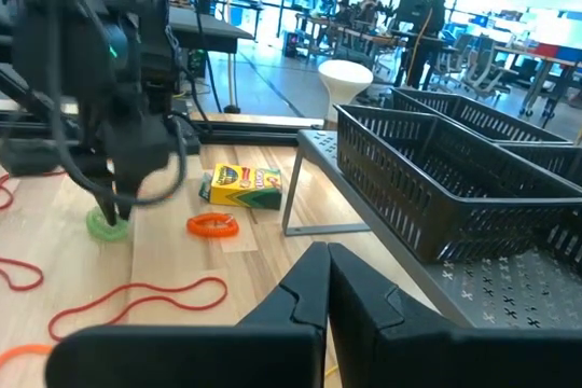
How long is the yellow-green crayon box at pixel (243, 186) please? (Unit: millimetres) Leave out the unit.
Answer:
113
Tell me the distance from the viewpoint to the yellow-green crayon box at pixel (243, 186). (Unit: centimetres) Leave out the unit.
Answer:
47.6
